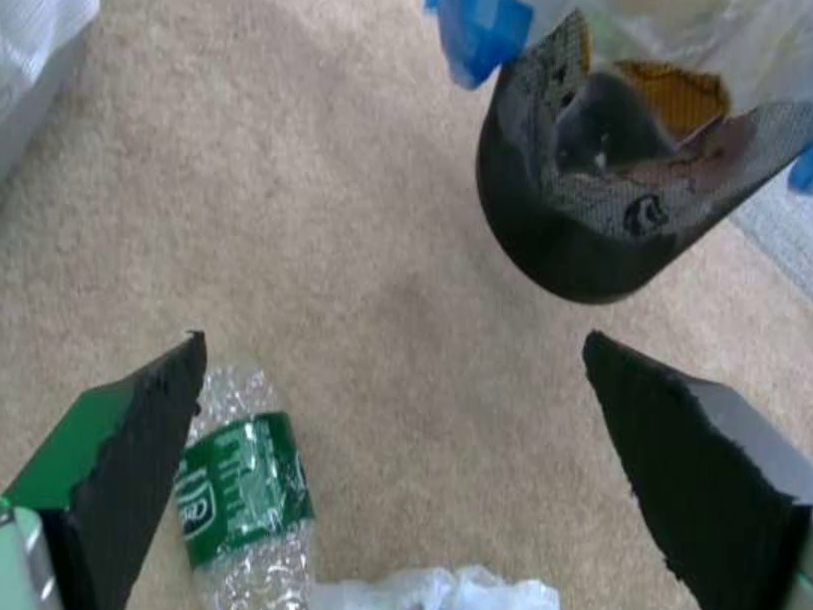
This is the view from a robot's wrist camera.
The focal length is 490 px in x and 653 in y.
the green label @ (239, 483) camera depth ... 28.5 cm
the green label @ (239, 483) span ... 7.6 cm
